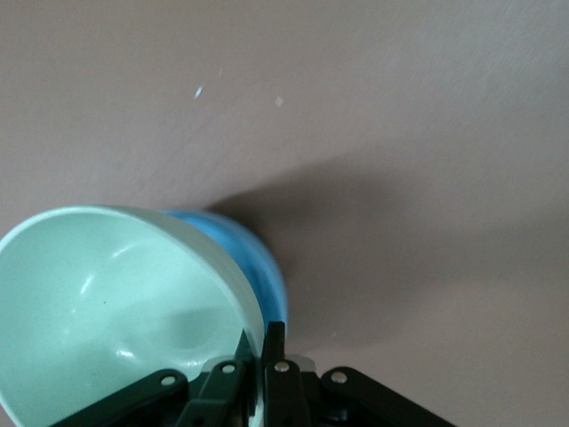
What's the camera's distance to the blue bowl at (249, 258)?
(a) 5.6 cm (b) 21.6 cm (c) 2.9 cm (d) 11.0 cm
(b)
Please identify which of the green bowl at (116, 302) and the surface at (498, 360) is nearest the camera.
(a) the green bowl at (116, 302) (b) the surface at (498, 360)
(a)
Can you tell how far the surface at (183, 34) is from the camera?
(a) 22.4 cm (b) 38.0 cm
(a)
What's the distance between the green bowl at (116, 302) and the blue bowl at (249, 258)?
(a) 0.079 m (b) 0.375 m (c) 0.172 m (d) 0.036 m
(a)
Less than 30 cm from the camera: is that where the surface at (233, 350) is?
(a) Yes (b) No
(a)
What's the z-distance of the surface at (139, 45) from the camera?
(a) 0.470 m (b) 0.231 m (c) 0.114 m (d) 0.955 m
(b)
